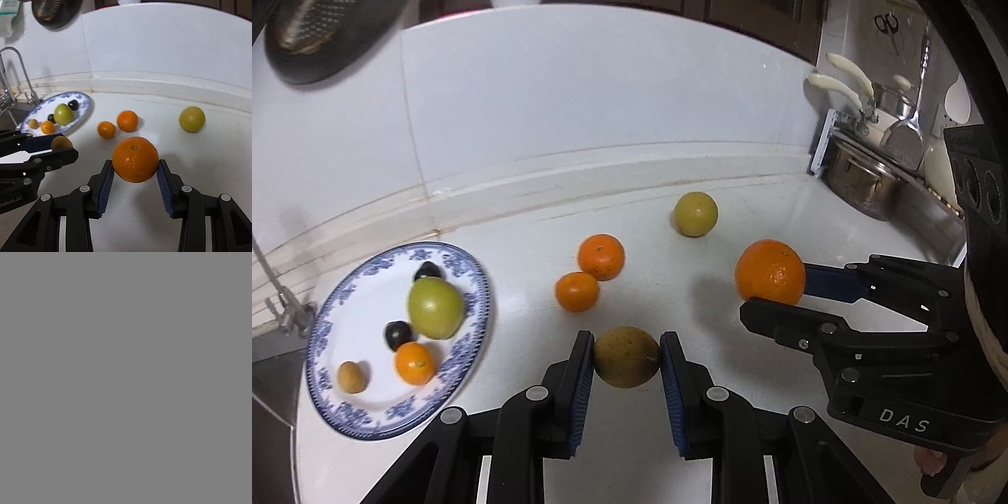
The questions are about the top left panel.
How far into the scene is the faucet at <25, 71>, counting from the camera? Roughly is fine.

32 centimetres

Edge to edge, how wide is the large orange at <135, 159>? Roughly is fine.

4 centimetres

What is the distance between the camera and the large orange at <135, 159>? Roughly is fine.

10 centimetres

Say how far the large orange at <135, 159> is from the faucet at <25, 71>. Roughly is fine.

48 centimetres

